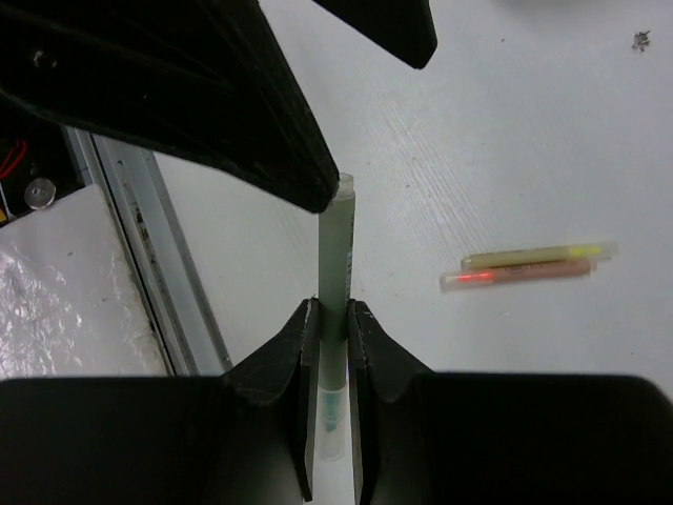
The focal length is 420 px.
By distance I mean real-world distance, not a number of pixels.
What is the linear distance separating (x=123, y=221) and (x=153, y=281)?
2.57 inches

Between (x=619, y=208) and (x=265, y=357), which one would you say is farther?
(x=619, y=208)

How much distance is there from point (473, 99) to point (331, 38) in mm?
143

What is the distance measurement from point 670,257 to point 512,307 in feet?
0.43

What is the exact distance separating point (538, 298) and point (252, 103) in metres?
0.30

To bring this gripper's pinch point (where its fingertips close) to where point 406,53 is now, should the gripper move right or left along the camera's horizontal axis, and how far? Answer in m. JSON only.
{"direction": "right", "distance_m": 0.030}

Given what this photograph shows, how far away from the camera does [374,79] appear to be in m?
0.37

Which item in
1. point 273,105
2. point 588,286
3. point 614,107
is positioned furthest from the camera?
point 614,107

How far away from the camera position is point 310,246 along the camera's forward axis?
348mm

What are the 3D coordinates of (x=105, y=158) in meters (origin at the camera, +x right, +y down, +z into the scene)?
(-0.215, -0.087, 0.389)

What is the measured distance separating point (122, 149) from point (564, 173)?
394mm

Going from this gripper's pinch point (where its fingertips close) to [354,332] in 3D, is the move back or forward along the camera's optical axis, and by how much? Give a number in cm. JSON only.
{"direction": "back", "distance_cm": 3.9}

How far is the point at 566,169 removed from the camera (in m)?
0.34

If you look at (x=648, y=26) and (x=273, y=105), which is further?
(x=648, y=26)

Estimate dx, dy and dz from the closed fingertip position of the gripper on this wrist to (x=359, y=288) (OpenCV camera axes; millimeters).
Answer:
(21, 10, 189)

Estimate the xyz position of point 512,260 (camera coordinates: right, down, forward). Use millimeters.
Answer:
(142, 8, 325)

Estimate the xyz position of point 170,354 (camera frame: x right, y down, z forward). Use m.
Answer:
(-0.136, 0.087, 0.347)

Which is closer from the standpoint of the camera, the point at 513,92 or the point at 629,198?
the point at 629,198

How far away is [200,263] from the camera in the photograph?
0.35m

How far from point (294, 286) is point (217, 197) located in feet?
0.35

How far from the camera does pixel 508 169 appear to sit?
1.137ft

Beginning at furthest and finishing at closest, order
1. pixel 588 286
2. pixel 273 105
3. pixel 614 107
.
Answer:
pixel 614 107, pixel 588 286, pixel 273 105

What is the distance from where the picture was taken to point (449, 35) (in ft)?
1.23

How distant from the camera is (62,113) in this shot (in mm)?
95

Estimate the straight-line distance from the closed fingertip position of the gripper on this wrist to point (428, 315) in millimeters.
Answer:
197

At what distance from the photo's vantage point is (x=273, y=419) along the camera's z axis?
52 mm

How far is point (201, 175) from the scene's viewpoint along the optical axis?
1.211 feet
